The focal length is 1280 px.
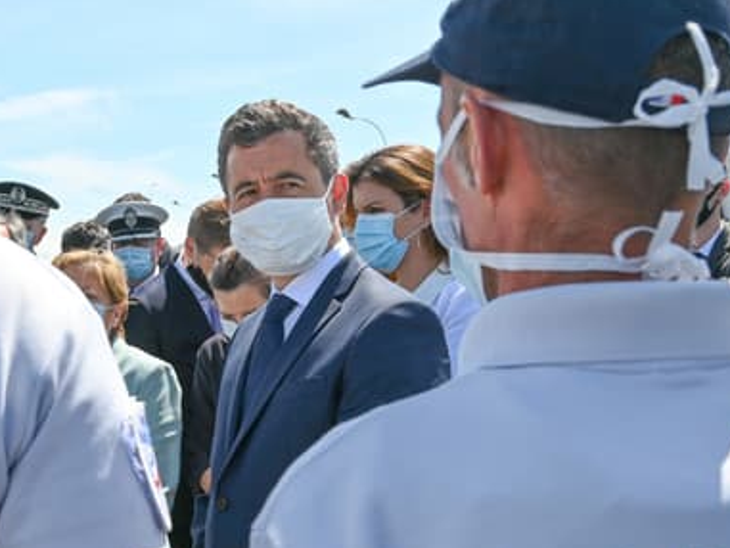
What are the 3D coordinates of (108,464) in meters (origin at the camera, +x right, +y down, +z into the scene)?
(-0.30, 0.23, 1.49)

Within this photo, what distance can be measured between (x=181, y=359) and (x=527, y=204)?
18.1 feet

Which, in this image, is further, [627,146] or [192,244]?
[192,244]

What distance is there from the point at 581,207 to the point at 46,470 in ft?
2.20

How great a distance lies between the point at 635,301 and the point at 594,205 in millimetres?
118

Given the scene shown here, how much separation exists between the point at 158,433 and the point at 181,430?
221 mm

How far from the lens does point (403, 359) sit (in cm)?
313

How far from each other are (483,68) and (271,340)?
6.72ft

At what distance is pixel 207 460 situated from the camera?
5.32m

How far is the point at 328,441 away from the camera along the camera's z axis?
4.48 ft

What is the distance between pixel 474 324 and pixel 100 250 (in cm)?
527

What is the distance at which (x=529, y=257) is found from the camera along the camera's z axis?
1450 millimetres

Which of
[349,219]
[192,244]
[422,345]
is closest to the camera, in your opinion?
[422,345]

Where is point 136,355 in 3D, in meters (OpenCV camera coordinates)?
(-0.95, 0.34, 5.30)

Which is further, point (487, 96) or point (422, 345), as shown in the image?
point (422, 345)

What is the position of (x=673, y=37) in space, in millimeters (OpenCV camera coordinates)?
(328, -253, 1431)

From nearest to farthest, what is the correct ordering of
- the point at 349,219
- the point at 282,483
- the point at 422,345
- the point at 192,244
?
the point at 282,483 < the point at 422,345 < the point at 349,219 < the point at 192,244

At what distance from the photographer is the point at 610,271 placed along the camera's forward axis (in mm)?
1437

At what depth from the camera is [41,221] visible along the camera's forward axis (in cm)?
836

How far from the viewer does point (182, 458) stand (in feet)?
17.8

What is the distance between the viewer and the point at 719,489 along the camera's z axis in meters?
1.30

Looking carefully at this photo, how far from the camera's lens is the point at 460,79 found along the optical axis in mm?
1491

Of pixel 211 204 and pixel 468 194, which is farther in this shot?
pixel 211 204
